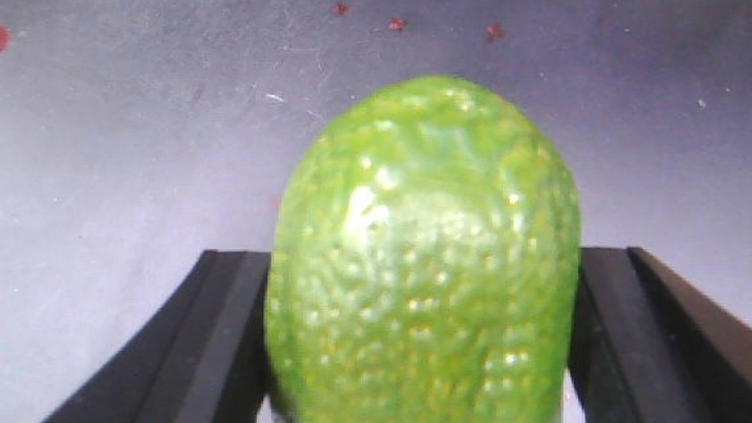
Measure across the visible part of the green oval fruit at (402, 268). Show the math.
Real size ≈ 4.8 cm
Opposite edges: (271, 268), (577, 268)
Size in the image = 577 − 271 = 306 px
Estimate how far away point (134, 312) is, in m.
0.44
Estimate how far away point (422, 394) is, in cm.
9.2
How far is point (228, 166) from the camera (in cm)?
46.8
